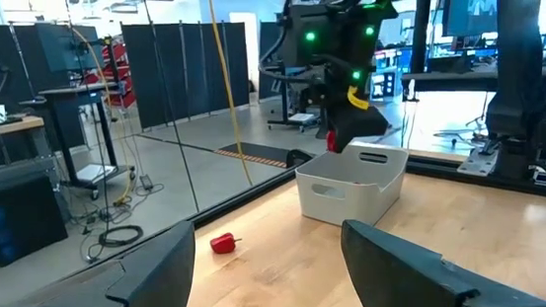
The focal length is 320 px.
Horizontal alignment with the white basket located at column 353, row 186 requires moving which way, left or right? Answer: For the white basket located at column 353, row 186, it's right.
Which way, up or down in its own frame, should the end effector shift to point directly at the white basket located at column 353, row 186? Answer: Move down.
